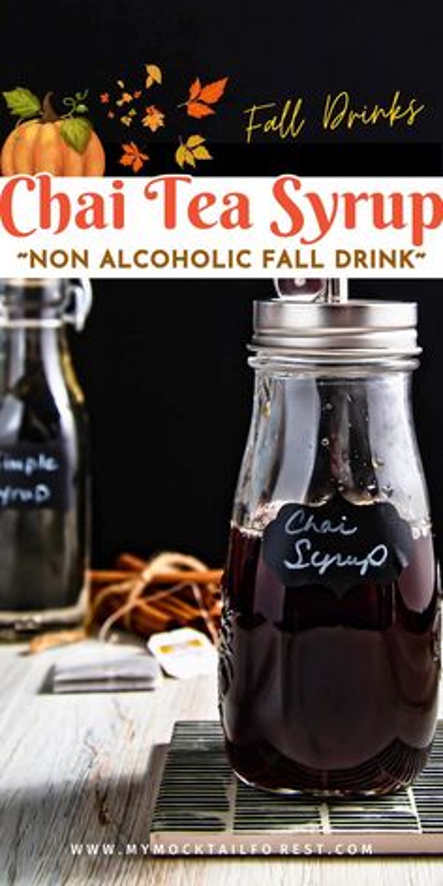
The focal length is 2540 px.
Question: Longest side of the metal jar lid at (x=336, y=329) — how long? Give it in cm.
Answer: 6.9 cm

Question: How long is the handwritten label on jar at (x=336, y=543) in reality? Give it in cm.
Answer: 6.3 cm

